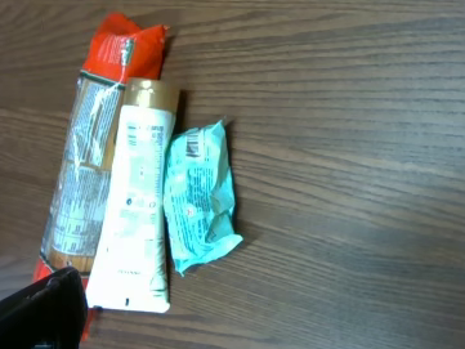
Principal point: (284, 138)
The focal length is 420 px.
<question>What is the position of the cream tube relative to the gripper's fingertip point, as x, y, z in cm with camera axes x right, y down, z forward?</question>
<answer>(-14.3, 9.6, 28.1)</answer>
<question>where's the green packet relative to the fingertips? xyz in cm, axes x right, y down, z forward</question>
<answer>(-7.3, 1.0, 26.1)</answer>
